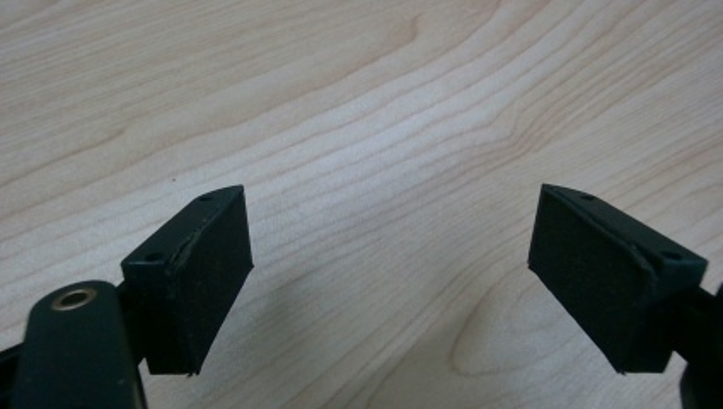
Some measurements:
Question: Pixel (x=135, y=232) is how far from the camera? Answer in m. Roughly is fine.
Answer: I'd say 0.12 meters.

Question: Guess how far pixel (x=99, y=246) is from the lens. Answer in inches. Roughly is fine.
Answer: It's about 5 inches away.

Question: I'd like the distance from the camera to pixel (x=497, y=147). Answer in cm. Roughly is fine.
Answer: Somewhere near 14 centimeters.

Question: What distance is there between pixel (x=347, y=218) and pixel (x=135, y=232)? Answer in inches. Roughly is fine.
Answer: I'd say 3 inches.

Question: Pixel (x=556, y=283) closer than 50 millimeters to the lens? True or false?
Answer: false

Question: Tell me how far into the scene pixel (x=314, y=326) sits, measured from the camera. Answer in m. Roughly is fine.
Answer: The camera is 0.11 meters from pixel (x=314, y=326).

